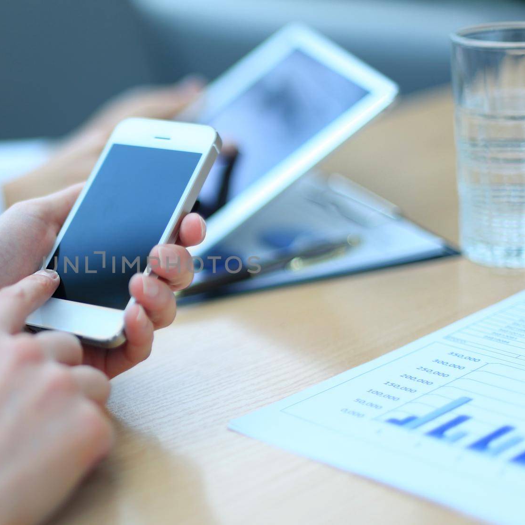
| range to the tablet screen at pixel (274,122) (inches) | 32.2 |
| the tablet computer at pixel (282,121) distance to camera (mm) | 809 |
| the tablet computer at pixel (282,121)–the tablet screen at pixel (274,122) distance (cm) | 1.0 |
